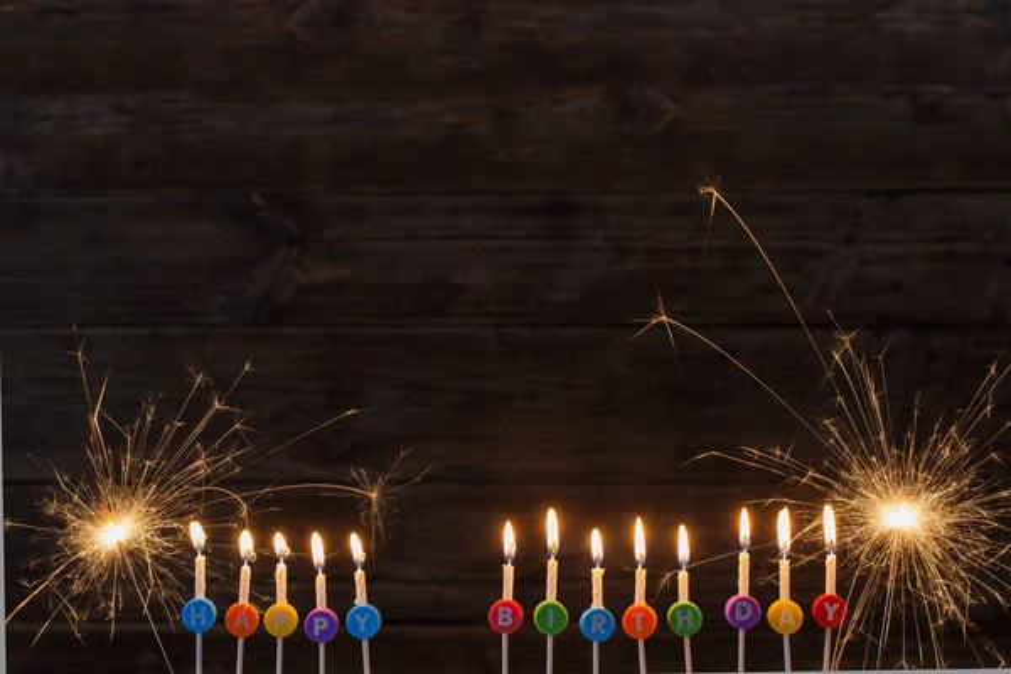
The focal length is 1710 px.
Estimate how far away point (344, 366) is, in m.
0.937
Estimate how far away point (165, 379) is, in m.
0.939
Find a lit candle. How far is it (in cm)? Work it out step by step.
Location: (639, 561)
Edges: (639, 518), (641, 604)
Apparent span = sqrt((641 - 639)^2 + (604 - 518)^2) = 86 px
Actual span: about 3.8 cm
Depth = focal length * actual span / apparent span = 1710 * 3.8 / 86 = 75.6 cm
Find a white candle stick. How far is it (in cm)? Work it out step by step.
Location: (829, 577)
Edges: (826, 671), (829, 506)
Apparent span = sqrt((829 - 826)^2 + (671 - 506)^2) = 165 px
Actual span: about 7.5 cm
Depth = focal length * actual span / apparent span = 1710 * 7.5 / 165 = 77.7 cm
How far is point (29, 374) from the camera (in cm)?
94.2
